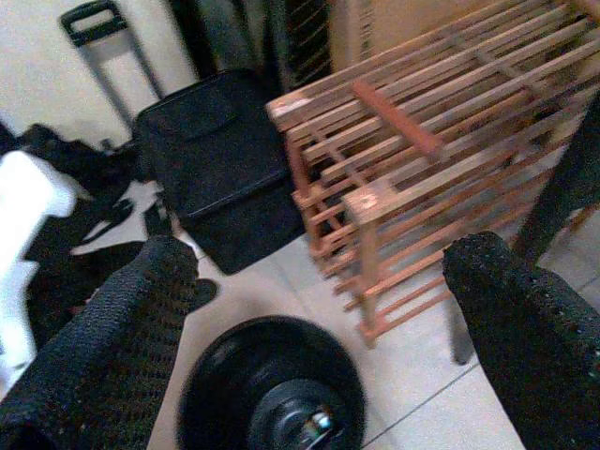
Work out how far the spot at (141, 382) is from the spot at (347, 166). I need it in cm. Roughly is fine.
39 centimetres
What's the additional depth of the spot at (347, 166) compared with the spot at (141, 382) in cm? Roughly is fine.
37 centimetres
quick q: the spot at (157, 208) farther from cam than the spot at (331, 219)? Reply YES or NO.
YES
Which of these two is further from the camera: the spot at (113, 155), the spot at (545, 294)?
The spot at (113, 155)
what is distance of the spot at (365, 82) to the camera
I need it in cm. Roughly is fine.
48 centimetres
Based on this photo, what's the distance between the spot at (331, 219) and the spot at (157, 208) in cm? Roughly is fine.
47 centimetres
